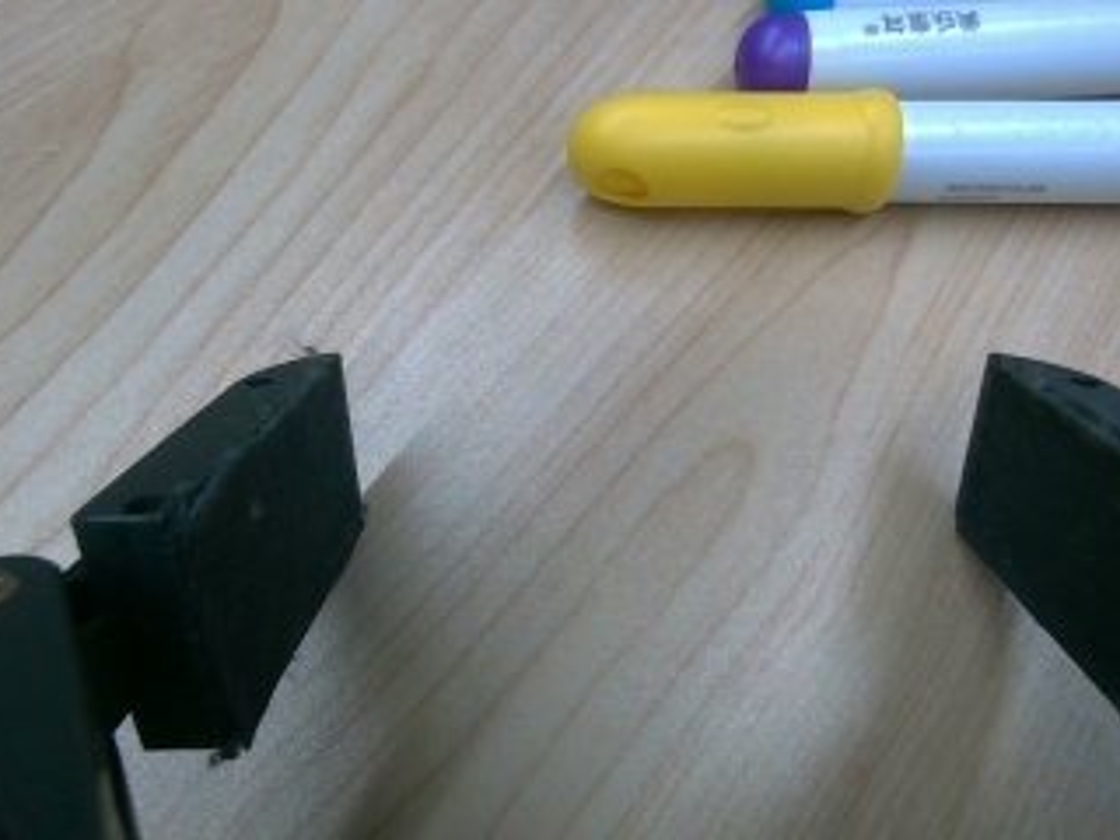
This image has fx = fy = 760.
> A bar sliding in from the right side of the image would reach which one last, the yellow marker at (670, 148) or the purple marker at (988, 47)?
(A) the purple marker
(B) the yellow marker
(B)
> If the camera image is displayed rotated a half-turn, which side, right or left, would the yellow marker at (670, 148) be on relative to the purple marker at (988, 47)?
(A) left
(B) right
(B)
